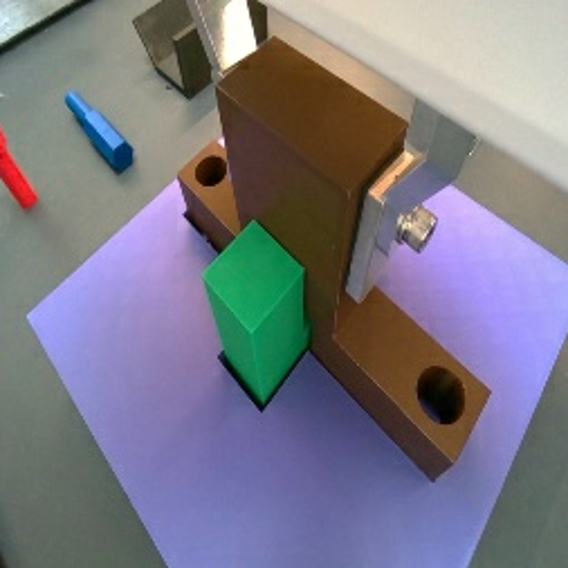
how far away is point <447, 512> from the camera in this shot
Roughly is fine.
Point <447, 512> sits about 15 cm away.

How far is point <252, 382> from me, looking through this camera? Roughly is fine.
Around 17 cm.

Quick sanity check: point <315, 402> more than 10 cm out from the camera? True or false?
True.

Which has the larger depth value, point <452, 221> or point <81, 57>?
Point <81, 57> is further away.

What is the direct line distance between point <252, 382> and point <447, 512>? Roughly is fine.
About 10 cm.

